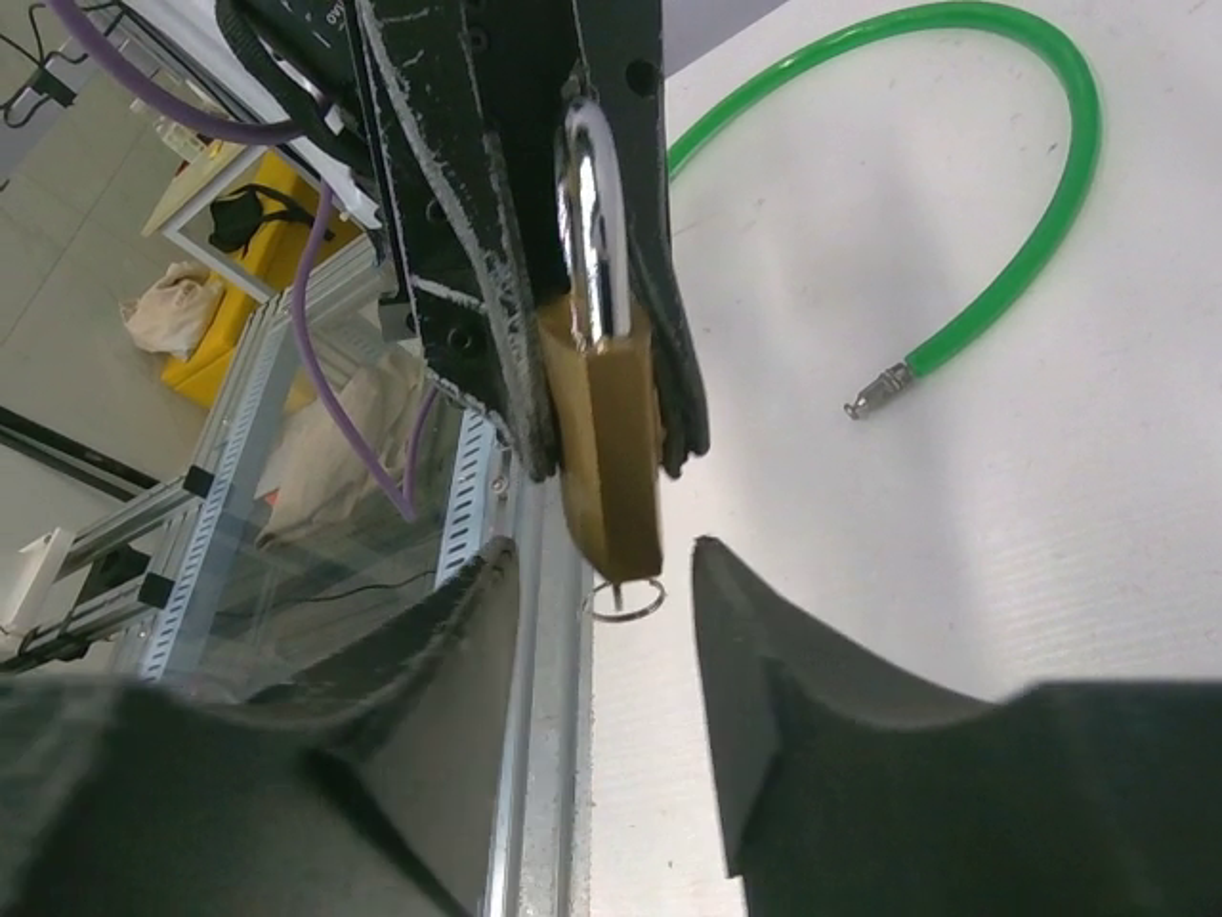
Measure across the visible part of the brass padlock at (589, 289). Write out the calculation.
Actual size ≈ 7.3 cm
Edges: (567, 109), (626, 581)
Apparent size = √((626 - 567)² + (581 - 109)²) = 476 px
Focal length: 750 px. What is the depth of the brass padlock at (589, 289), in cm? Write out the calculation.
Distance from the camera = focal length × actual size / apparent size = 750 × 7.3 / 476 = 11.5 cm
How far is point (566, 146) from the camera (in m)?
0.112
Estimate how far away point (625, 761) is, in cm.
33.2
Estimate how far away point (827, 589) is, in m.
0.316
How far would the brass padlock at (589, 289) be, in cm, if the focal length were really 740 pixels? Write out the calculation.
Distance from the camera = focal length × actual size / apparent size = 740 × 7.3 / 476 = 11.3 cm
